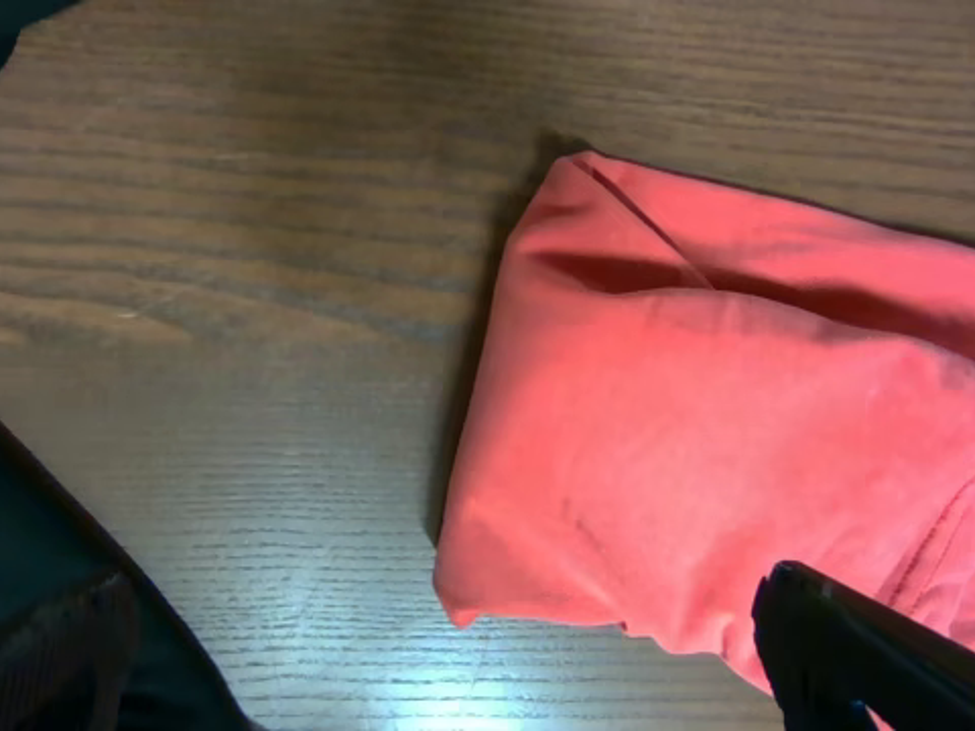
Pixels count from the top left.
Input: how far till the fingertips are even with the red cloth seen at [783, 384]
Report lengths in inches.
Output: ~5.1 in
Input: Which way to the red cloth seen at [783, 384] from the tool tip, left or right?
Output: right
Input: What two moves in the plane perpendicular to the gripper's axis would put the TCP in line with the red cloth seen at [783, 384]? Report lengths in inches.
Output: right: 4.6 in, down: 1.3 in
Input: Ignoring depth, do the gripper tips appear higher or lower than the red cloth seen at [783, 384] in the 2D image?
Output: lower
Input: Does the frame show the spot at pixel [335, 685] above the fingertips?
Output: no
